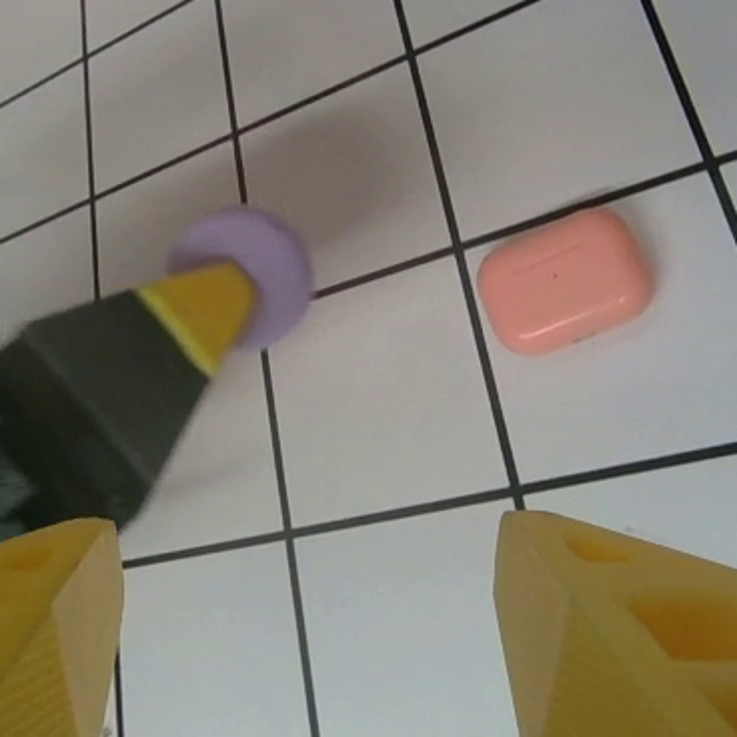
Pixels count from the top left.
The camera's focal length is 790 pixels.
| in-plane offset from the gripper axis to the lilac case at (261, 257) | 0.01 meters left; 0.04 meters down |
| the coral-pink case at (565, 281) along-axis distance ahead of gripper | 0.19 meters |
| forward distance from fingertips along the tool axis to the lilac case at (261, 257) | 0.17 meters |
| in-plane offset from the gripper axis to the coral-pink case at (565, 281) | 0.10 meters right; 0.06 meters down |
